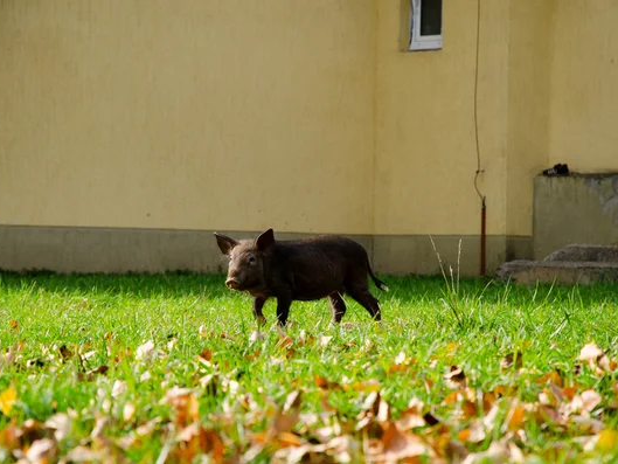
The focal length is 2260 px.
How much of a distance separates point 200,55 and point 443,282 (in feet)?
15.4

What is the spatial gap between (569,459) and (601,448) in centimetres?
20

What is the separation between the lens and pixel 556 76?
92.0 feet

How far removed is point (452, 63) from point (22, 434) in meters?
20.9

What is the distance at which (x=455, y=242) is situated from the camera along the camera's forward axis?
2803 cm

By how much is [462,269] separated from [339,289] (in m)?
12.6

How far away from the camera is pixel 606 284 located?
22.5 m

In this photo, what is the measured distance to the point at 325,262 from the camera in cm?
1532

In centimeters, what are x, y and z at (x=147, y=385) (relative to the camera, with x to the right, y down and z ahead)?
(-63, 59, 875)

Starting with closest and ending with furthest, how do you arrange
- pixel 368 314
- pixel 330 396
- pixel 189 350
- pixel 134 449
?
pixel 134 449 → pixel 330 396 → pixel 189 350 → pixel 368 314

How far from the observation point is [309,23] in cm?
2819

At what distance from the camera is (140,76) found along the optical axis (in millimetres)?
27630

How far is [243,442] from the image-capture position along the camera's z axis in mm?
6973

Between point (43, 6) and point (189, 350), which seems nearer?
point (189, 350)

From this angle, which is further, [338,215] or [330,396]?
[338,215]

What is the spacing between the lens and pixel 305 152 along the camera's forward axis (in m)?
28.3

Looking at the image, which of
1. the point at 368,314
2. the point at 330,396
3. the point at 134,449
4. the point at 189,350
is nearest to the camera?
the point at 134,449

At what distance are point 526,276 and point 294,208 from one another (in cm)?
463

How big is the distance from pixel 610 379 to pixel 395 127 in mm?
19572

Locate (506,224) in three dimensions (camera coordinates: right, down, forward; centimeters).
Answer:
(241, -9, 2748)

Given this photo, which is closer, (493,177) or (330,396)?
(330,396)

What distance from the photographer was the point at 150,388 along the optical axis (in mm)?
8689

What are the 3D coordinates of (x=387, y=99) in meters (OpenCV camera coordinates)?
(1.00, -1.69, 28.81)
